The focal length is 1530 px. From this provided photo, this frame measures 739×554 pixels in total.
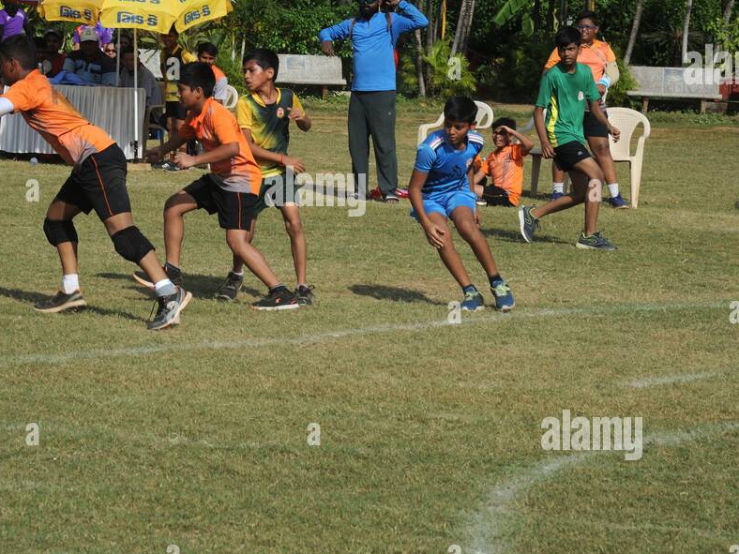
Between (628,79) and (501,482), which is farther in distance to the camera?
(628,79)

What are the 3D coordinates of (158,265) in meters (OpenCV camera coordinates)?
(-1.28, -0.07, 9.28)

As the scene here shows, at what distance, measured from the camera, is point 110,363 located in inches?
333

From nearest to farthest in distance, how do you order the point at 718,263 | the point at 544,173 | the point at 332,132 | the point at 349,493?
the point at 349,493, the point at 718,263, the point at 544,173, the point at 332,132

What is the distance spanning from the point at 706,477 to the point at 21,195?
10195 millimetres

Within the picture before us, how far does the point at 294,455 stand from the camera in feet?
22.5

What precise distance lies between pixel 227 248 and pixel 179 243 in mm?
2616

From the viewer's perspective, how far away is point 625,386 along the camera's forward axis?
8.39m

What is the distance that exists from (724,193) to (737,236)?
3595 millimetres

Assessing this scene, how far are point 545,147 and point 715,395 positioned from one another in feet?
17.2

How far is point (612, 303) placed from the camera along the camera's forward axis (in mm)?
10850

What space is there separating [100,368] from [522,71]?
23647 mm

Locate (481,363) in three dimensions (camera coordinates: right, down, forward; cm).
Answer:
(64, 49, 882)

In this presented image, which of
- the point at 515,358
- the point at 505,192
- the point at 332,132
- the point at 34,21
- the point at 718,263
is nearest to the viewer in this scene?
the point at 515,358

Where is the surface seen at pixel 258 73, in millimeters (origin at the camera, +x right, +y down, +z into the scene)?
(-797, -1461, 10943)

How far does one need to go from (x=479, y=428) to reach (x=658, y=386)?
4.74 feet

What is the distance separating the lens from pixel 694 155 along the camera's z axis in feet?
73.7

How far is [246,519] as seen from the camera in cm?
597

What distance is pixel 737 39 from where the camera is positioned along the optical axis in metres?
30.3

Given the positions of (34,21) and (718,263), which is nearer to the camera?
(718,263)

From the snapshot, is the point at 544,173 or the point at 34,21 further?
the point at 34,21

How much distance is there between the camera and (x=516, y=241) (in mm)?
13708

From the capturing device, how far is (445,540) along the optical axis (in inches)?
230
